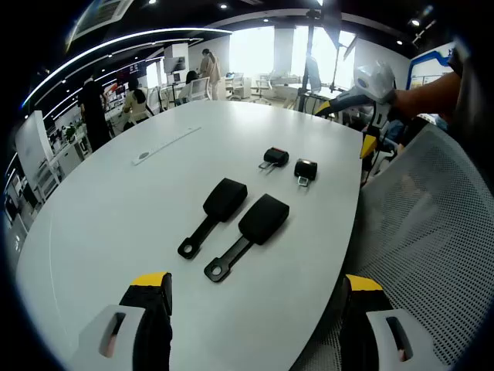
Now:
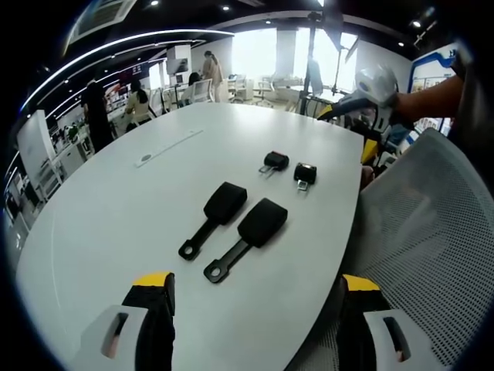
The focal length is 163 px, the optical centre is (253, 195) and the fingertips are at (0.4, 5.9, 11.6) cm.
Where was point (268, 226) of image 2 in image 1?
[269, 222]
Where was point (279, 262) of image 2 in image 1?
[280, 259]
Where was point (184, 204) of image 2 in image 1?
[183, 201]
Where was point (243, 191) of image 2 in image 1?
[243, 187]
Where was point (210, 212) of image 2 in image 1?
[210, 209]
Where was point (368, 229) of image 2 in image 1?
[369, 227]
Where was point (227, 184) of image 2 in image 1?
[226, 180]
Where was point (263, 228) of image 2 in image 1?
[264, 224]
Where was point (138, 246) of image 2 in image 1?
[135, 244]
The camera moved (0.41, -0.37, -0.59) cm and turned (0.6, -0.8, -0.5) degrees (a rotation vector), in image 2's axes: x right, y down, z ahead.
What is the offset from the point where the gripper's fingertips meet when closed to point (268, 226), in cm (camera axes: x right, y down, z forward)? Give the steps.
Same point in image 1: (269, 222)
Lens distortion: small
Corrected for the turn = (269, 222) rotated by (-0.6, 0.8, 0.5) degrees = (271, 224)
Shift in x = 271 − 268 = 3 px, too small to triangulate
Depth by eye ≈ 23.0 cm
Right of the camera = (x − centre x) × depth / focal length = (268 − 253) × 23.0 / 163 = 2.1 cm
Down from the camera = (y − centre y) × depth / focal length = (226 − 195) × 23.0 / 163 = 4.4 cm
Offset = (right, down, depth) − fingertips = (2.1, 4.4, 23.0) − (0.4, 5.9, 11.6) = (1.7, -1.5, 11.4) cm
Between the fingers? no
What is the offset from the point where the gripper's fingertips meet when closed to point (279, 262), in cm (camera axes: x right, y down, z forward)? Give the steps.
Same point in image 1: (280, 259)
Lens distortion: small
Corrected for the turn = (280, 259) rotated by (-0.6, 0.8, 0.5) degrees = (282, 261)
Shift in x = 282 − 279 = 3 px, too small to triangulate
Depth by eye ≈ 21.9 cm
Right of the camera ≈ 3.7 cm
Down from the camera ≈ 9.6 cm
Offset = (right, down, depth) − fingertips = (3.7, 9.6, 21.9) − (0.4, 5.9, 11.6) = (3.3, 3.7, 10.3) cm
Between the fingers? no
